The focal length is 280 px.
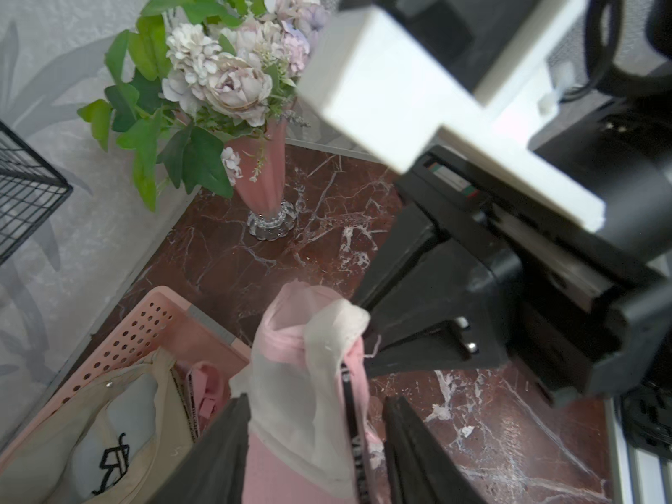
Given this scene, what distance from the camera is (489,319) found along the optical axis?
0.105m

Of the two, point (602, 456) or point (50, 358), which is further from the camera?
point (50, 358)

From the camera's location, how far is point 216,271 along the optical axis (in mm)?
481

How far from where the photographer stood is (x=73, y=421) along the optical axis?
0.307 meters

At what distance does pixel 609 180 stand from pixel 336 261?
0.397 metres

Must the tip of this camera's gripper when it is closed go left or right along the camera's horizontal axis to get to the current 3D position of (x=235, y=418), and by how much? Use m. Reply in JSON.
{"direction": "left", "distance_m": 0.023}

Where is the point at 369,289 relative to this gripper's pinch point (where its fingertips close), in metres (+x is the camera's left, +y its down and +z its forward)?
(-0.021, -0.035, 0.030)

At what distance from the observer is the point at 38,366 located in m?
0.391

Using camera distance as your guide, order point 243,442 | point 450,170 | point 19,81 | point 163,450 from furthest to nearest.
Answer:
point 19,81 → point 163,450 → point 450,170 → point 243,442

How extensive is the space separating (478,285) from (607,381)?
0.048 m

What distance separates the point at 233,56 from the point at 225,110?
0.144 feet

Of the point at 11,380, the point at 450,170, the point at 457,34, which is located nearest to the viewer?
the point at 457,34

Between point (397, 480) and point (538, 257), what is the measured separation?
0.244ft

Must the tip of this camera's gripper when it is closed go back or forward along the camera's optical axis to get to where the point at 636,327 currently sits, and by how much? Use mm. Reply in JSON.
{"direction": "back", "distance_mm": 19}

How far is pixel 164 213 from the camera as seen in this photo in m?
0.540

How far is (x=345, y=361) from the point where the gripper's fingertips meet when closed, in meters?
0.018

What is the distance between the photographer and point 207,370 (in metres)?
0.363

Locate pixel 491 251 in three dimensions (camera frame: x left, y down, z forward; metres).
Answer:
(-0.050, 0.000, 0.096)

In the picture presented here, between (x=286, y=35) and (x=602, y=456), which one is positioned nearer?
(x=286, y=35)

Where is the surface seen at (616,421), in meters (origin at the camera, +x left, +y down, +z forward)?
(-0.333, 0.189, 0.363)

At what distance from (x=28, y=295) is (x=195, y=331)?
227 mm

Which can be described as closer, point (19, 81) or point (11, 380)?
point (19, 81)

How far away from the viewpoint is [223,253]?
1.633 ft

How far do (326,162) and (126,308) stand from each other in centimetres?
45.2

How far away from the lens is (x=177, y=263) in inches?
19.29

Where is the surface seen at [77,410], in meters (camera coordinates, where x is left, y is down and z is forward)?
(0.308, 0.176, 0.314)

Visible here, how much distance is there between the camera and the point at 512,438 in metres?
0.358
